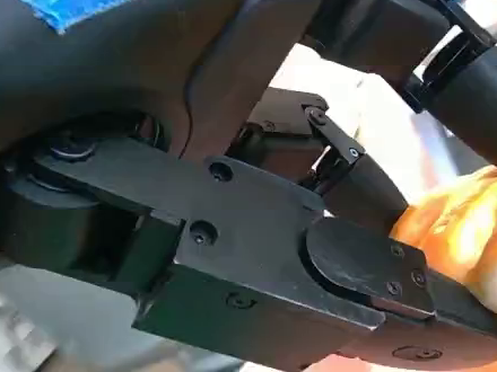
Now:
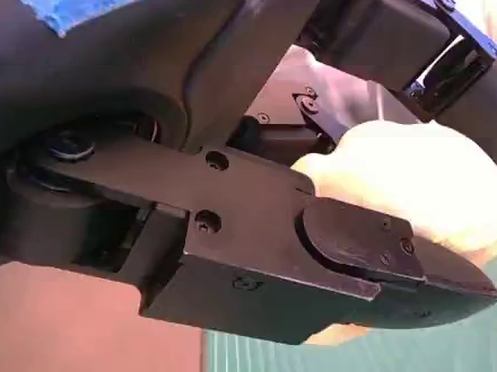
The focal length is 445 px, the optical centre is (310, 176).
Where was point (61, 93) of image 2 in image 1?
on the gripper
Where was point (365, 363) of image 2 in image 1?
out of view
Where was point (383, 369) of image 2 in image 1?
out of view
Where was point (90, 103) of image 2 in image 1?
on the gripper
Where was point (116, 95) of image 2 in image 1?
on the gripper
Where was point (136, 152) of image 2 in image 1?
on the gripper
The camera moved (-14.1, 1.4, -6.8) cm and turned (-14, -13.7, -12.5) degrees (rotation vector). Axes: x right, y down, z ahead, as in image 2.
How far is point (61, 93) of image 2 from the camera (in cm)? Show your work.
Same point in image 1: it moves with the camera, so can't triangulate
Depth: about 5.5 cm
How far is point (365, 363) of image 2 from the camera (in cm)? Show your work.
Same point in image 1: out of view, so can't triangulate
Depth: about 34.6 cm
